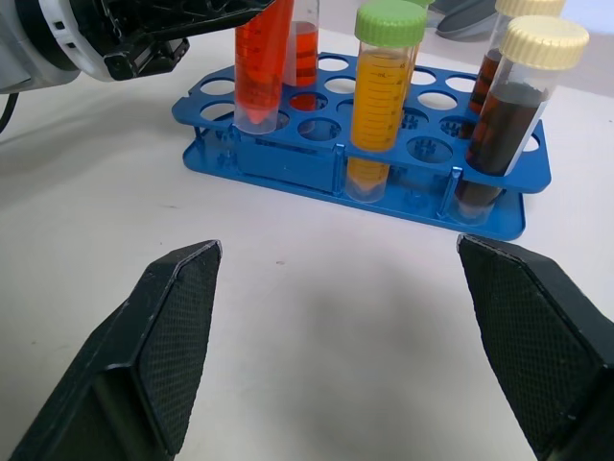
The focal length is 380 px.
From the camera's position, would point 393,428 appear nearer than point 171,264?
No

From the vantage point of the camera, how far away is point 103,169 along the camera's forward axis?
279 mm

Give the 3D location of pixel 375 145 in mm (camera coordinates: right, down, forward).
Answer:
(45, -50, 233)

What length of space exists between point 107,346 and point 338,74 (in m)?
0.29

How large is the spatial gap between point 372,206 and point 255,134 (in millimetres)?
89

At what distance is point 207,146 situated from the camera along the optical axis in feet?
0.97

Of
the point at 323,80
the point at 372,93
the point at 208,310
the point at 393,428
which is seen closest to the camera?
the point at 208,310

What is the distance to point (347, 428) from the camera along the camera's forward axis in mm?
157

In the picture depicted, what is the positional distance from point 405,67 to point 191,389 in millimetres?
190

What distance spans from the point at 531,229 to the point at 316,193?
0.14 m

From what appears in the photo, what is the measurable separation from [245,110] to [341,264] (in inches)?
4.37

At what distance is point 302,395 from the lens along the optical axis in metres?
0.17

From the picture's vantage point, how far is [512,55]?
182mm

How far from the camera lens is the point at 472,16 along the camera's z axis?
0.47 m

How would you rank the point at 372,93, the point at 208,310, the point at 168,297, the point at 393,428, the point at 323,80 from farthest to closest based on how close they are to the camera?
1. the point at 323,80
2. the point at 372,93
3. the point at 393,428
4. the point at 208,310
5. the point at 168,297

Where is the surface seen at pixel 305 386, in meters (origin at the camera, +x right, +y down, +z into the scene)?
(0.002, 0.072, 0.170)

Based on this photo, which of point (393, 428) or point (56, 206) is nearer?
point (393, 428)

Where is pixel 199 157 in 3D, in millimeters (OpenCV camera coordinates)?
(-77, -51, 285)

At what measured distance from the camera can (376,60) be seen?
0.20 metres

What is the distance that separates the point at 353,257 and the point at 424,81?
0.18 metres

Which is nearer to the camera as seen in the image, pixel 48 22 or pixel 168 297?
pixel 168 297

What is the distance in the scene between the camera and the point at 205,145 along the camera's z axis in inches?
11.71

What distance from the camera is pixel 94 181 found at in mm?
270
